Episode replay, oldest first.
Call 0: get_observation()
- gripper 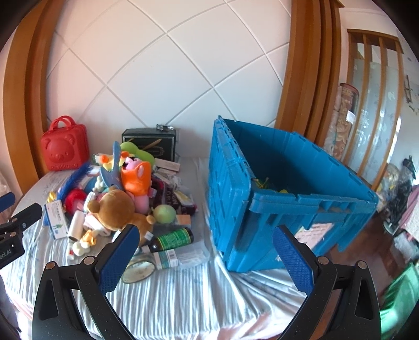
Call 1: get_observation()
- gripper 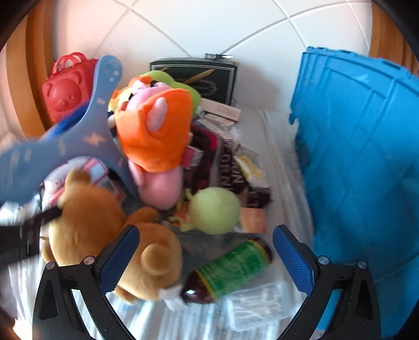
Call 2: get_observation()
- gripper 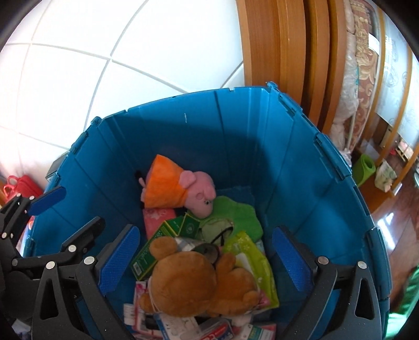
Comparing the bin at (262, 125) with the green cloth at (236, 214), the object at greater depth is the green cloth.
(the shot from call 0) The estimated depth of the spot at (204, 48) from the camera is 25.8 inches.
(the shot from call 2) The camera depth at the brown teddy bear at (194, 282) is 7.2 inches.
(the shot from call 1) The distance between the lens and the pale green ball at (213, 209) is 7.6 inches.
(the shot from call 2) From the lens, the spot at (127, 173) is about 15.2 inches away.
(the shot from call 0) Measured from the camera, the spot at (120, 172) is 17.8 inches away.
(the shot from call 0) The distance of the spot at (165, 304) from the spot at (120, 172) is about 15.6 inches.
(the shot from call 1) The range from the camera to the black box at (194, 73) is 16.5 inches.
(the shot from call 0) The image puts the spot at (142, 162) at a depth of 18.0 inches.
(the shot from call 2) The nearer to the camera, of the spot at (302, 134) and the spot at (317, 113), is the spot at (302, 134).
